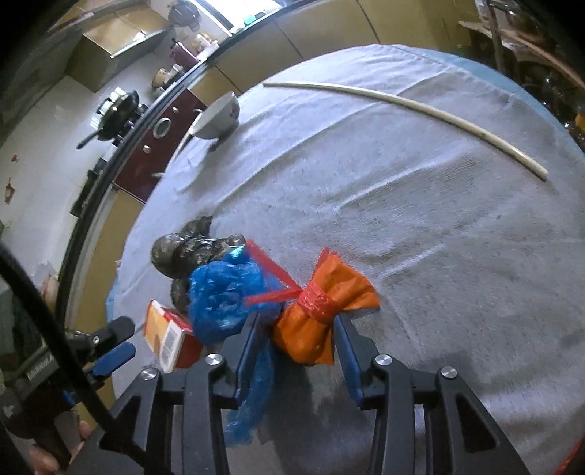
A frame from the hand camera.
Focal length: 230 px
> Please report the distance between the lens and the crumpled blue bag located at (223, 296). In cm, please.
12.6cm from the camera.
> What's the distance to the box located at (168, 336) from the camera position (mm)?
The box located at (168, 336) sits about 159mm away.
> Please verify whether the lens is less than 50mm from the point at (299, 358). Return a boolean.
false
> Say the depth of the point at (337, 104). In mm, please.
About 234mm from the camera.
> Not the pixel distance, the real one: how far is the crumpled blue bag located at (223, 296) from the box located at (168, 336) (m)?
It comes to 0.084m.
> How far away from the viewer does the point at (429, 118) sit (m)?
About 0.157m.
